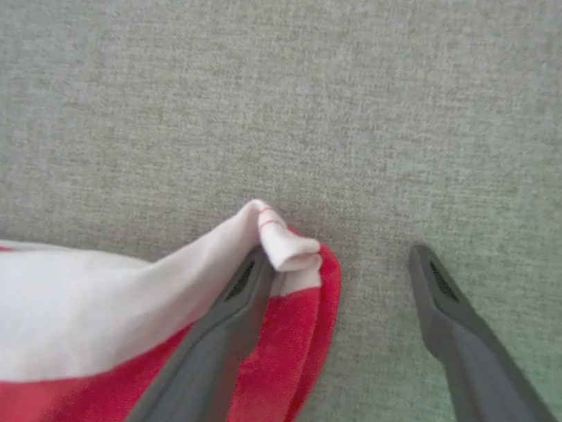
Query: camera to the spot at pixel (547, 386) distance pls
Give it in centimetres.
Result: 8.5 cm or so.
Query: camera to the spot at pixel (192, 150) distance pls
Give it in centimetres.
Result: 12.0 cm or so.
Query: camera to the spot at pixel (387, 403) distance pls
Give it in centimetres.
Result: 9.9 cm or so.
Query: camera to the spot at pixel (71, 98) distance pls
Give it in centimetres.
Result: 13.3 cm or so.
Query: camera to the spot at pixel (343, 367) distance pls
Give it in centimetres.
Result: 10.3 cm or so.
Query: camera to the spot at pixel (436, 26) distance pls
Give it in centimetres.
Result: 9.7 cm or so.
